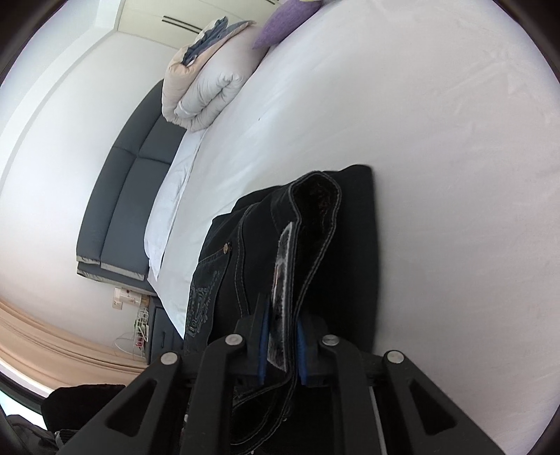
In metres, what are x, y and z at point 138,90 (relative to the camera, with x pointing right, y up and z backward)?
(-1.711, 1.839, -1.646)

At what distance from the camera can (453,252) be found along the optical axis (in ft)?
0.273

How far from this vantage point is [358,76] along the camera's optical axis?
0.187m

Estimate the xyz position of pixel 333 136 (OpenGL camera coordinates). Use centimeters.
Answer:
(5.4, 10.9, -19.6)

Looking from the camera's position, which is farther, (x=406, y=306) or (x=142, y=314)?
(x=142, y=314)

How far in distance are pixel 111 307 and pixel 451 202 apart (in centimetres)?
215.9

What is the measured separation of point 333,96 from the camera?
217 mm

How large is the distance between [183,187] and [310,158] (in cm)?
125.8

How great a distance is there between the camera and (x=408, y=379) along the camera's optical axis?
5.3 centimetres

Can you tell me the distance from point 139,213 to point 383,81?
190.9 cm

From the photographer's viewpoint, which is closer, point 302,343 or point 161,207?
point 302,343

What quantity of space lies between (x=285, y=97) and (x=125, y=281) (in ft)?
5.825

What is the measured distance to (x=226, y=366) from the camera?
6.4 centimetres

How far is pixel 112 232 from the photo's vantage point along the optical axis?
1.395m

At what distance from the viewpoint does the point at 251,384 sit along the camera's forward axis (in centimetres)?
6.6

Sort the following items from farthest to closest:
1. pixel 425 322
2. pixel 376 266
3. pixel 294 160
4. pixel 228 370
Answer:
pixel 294 160 → pixel 376 266 → pixel 425 322 → pixel 228 370

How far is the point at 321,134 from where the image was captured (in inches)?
8.39
